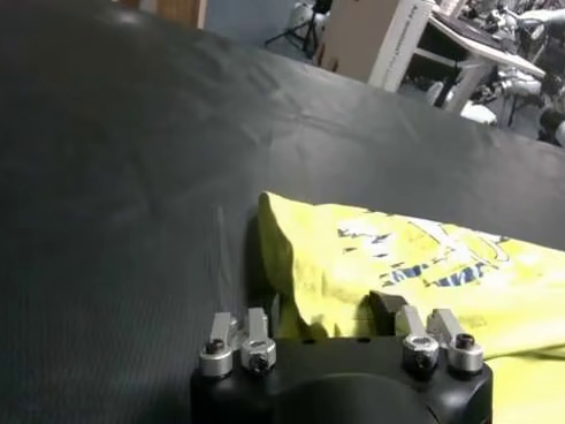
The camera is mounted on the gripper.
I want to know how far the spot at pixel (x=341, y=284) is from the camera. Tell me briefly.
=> Approximately 231 mm.
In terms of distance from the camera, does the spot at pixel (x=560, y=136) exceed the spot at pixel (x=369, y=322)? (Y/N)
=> Y
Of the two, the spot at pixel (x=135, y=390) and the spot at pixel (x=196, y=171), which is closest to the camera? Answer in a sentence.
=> Pretty sure it's the spot at pixel (x=135, y=390).
